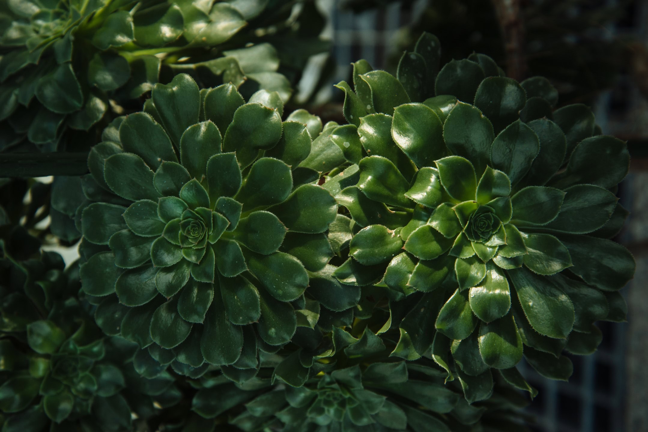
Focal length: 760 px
depth from camera for the thick fleshy leaf at x=595, y=163
(Unit: mm) Roughly is fine. -> ~414 millimeters
For a 200 millimeters opening, is the green rosette at x=479, y=215 narrow enough? -> yes
Do you know how wide the glossy green leaf at x=600, y=262 is? (Unit: mm) Roughly is fine. -> ~26 millimeters
If I drew a straight line from the thick fleshy leaf at x=595, y=163 to the green rosette at x=479, y=215, how long would it be? (Unit: mm) Roughly is fine. -> ~72 millimeters
